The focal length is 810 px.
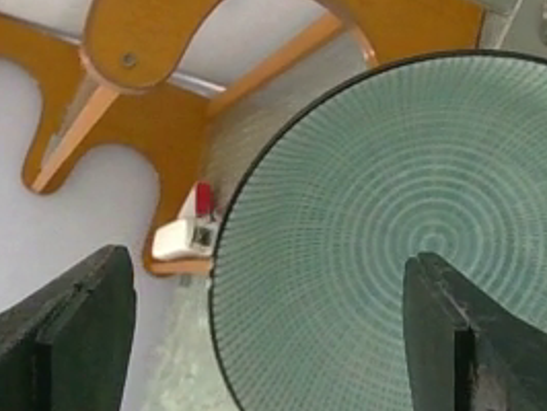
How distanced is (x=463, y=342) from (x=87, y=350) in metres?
0.053

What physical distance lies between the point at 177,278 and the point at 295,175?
62.9cm

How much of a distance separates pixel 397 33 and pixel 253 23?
0.913 ft

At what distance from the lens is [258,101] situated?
2.312 ft

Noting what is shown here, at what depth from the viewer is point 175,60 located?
0.335 meters

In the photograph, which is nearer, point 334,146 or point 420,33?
point 334,146

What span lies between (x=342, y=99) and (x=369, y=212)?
0.092ft

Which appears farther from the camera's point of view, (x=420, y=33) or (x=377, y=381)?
(x=420, y=33)

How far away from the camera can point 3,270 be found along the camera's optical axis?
30.83 inches

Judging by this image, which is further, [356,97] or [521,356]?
[356,97]

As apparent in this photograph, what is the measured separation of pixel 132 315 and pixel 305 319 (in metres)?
0.048

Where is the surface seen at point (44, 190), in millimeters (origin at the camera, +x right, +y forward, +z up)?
(-218, 779, 15)

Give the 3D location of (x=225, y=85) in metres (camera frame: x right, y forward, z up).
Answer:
(-0.047, 0.792, 0.118)

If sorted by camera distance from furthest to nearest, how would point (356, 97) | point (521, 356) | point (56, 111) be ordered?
point (56, 111)
point (356, 97)
point (521, 356)

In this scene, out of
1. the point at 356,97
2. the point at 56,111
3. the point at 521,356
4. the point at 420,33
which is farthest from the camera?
the point at 56,111

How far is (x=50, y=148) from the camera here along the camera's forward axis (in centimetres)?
76.5

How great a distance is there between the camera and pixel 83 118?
0.428 m

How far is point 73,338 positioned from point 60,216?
71.7cm

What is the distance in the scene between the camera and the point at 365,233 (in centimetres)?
18.8

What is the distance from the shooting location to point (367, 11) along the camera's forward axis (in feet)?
1.207

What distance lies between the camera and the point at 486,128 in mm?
183

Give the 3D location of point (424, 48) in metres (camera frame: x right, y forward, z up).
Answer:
(0.072, 0.378, 0.074)

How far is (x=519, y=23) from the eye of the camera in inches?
8.57
